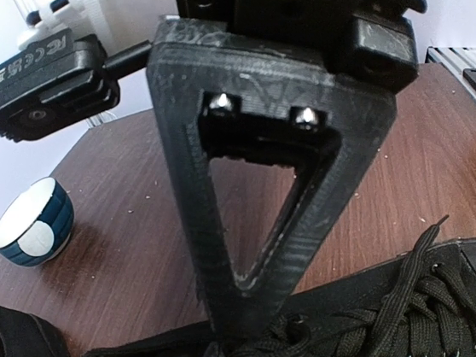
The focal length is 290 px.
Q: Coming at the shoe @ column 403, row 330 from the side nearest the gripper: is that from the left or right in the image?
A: left
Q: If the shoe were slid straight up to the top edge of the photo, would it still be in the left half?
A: no
